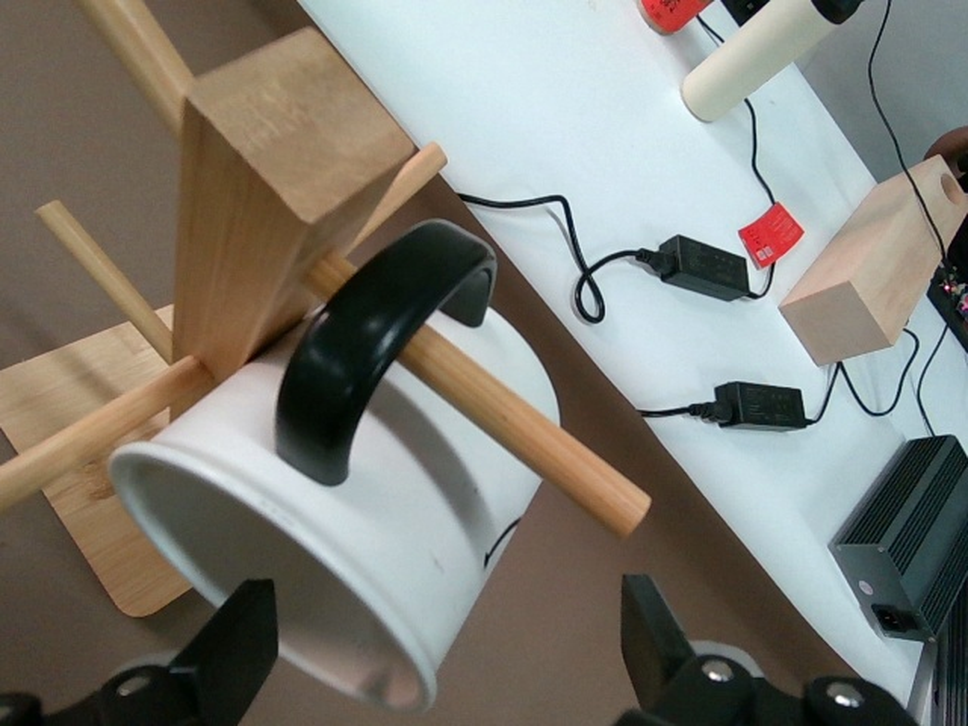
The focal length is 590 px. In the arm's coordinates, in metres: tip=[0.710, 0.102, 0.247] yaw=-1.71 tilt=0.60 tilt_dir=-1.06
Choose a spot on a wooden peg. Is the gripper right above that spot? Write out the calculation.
Wooden peg: at (55, 215)
Where the gripper would land: (452, 590)
Error right in the picture ≈ -0.123 m
Error up in the picture ≈ 0.132 m
Picture right, in the arm's axes = (cos(yaw), sin(yaw)) = (cos(-1.71), sin(-1.71)) = (-0.139, -0.990)
Picture up, in the arm's axes = (-sin(yaw), cos(yaw)) = (0.990, -0.139)
Move = error right × picture right + error up × picture up = -0.123 × (-0.139, -0.990) + 0.132 × (0.990, -0.139) = (0.148, 0.103) m
New position = tip + move = (0.710, 0.102) + (0.148, 0.103) = (0.858, 0.205) m
Distance to move = √(0.148² + 0.103²) = 0.180 m
Lined up (within 0.02 m)? 0.180 ≥ 0.02, so no
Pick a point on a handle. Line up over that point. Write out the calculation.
Handle: at (439, 265)
Where the gripper would land: (452, 590)
Error right in the picture ≈ -0.032 m
Error up in the picture ≈ 0.065 m
Picture right, in the arm's axes = (cos(yaw), sin(yaw)) = (cos(-1.71), sin(-1.71)) = (-0.139, -0.990)
Picture up, in the arm's axes = (-sin(yaw), cos(yaw)) = (0.990, -0.139)
Move = error right × picture right + error up × picture up = -0.032 × (-0.139, -0.990) + 0.065 × (0.990, -0.139) = (0.069, 0.023) m
New position = tip + move = (0.710, 0.102) + (0.069, 0.023) = (0.779, 0.125) m
Distance to move = √(0.069² + 0.023²) = 0.073 m
Lined up already (within 0.02 m)? 0.073 ≥ 0.02, so no
